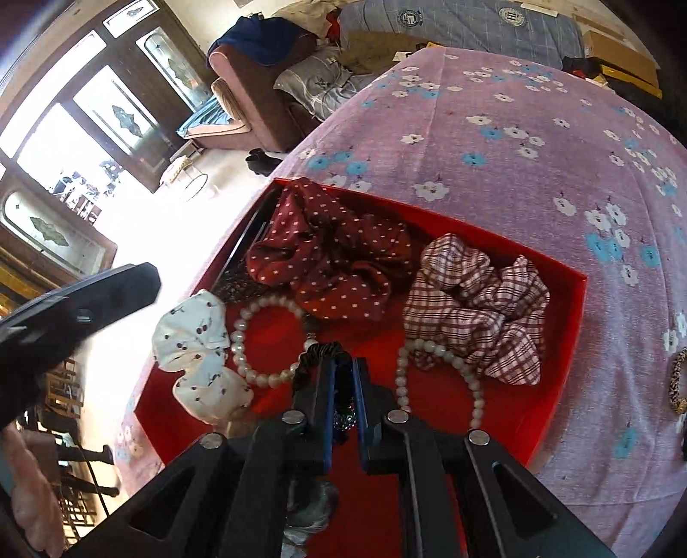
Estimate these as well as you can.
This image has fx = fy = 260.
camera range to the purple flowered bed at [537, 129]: 180mm.
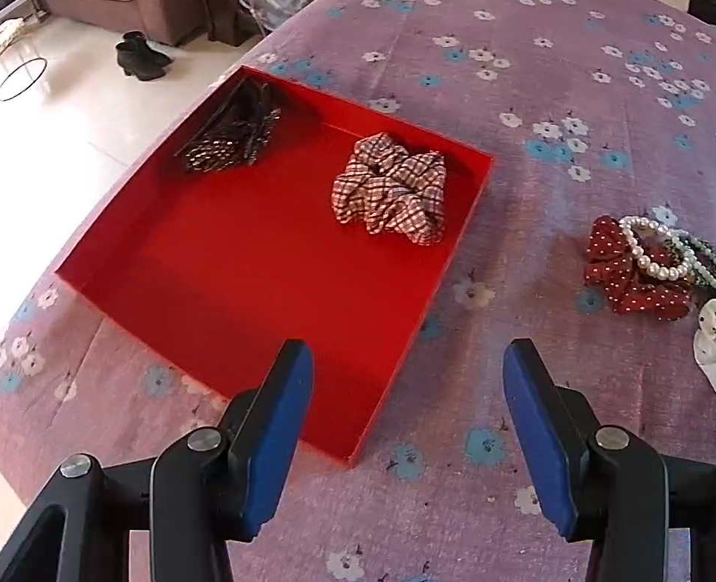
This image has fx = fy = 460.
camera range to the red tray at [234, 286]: 308mm.
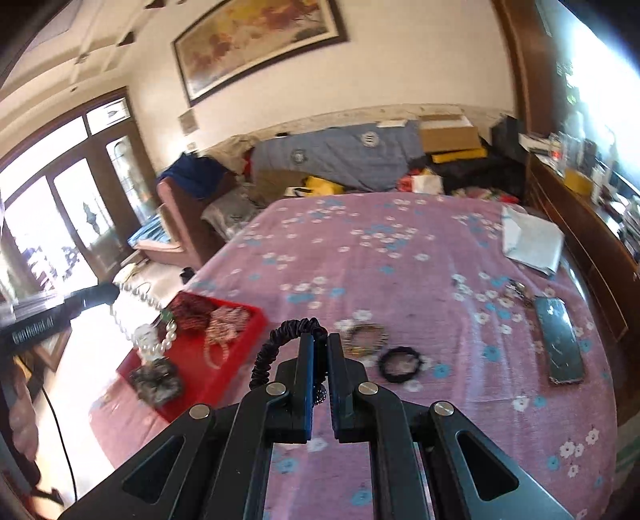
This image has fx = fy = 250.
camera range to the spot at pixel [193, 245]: 1850mm.
